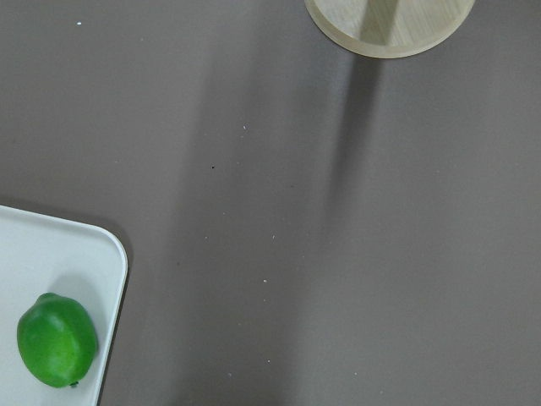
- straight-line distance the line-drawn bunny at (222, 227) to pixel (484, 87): Not in frame
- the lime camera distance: 28.9 cm
